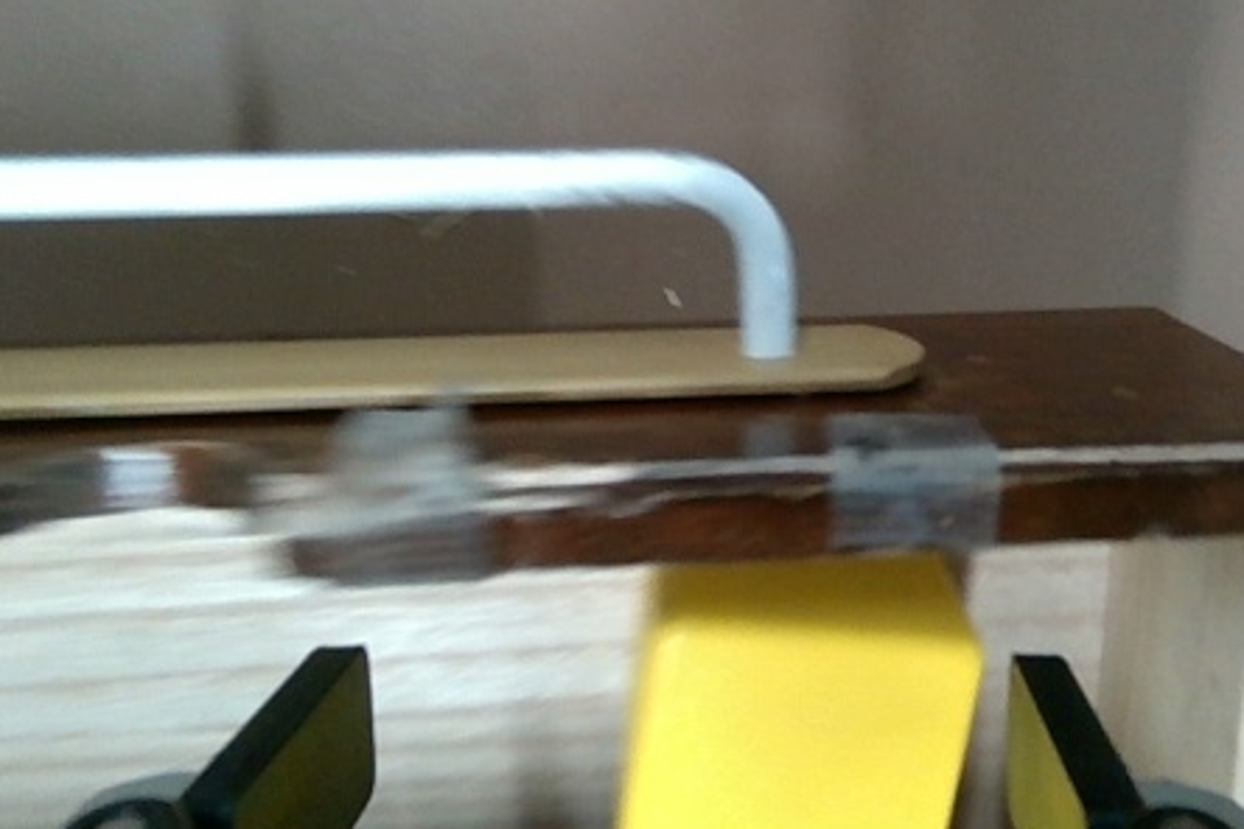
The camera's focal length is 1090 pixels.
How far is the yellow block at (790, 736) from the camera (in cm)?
17.0
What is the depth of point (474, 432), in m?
0.142
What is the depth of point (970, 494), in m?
0.130
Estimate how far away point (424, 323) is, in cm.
31.8
